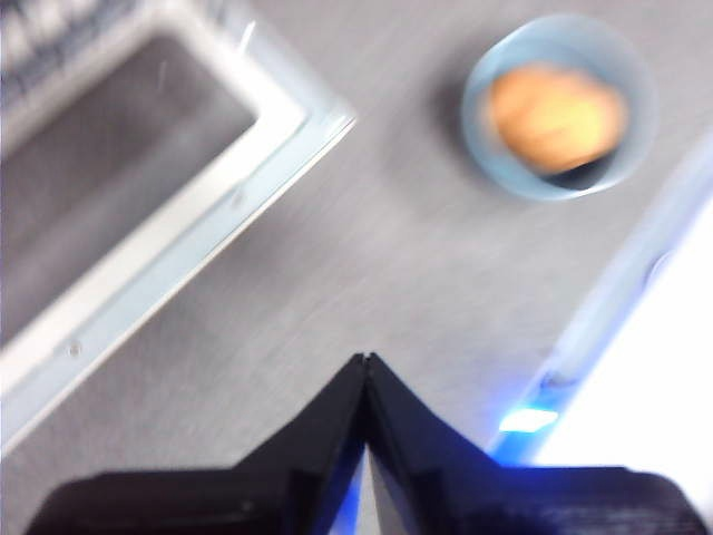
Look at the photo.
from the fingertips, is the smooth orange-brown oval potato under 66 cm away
yes

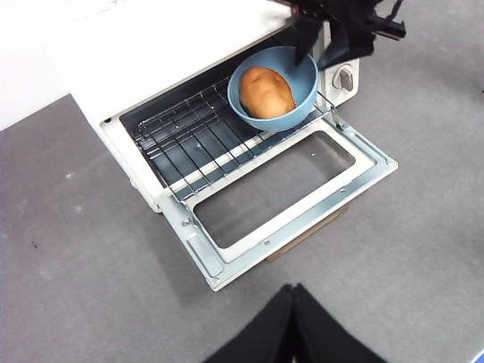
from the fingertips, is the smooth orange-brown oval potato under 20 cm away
no

